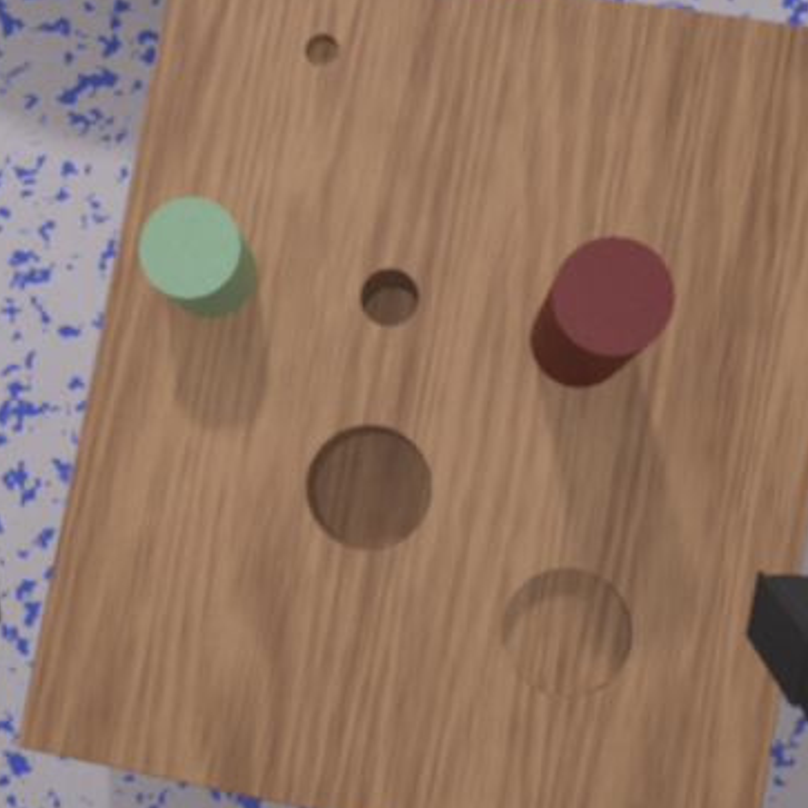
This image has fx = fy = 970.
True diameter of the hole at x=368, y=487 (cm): 2.6
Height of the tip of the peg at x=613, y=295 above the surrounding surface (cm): 3.7
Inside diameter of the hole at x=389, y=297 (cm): 1.2
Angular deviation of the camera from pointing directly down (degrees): 8
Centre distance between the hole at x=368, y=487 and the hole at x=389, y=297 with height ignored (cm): 4.0
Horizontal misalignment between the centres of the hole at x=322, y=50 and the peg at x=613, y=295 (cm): 8.2
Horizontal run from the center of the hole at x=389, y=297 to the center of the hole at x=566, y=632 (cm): 7.7
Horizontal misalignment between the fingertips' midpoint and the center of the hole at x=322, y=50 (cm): 11.1
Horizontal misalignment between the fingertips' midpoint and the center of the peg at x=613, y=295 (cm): 6.1
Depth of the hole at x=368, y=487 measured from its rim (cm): 1.8
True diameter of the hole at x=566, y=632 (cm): 2.6
